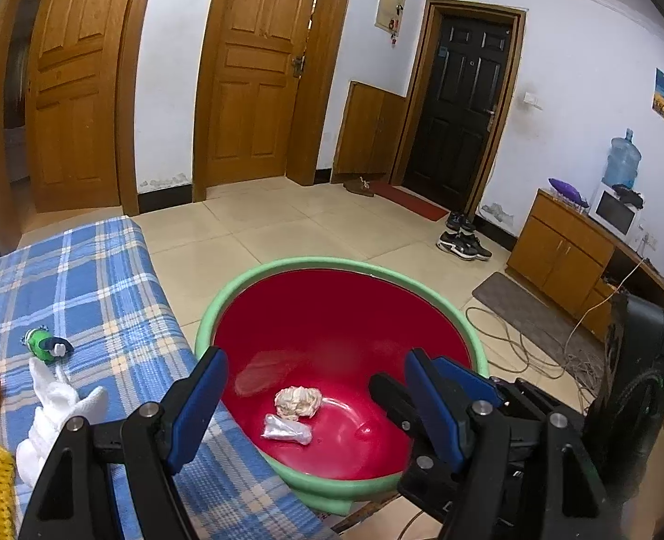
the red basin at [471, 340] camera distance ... 23.3 cm.
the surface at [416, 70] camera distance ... 210.8 cm.
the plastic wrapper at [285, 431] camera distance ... 35.2 cm.
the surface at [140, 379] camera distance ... 13.9 cm.
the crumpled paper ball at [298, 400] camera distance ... 37.8 cm.
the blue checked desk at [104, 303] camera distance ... 17.9 cm.
